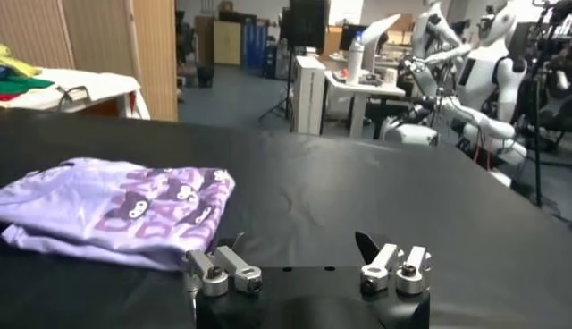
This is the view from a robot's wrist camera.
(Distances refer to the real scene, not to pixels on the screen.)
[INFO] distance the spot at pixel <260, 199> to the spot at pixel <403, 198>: 0.8 ft
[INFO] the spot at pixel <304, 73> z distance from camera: 4.5 ft
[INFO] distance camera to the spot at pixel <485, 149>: 6.2 ft
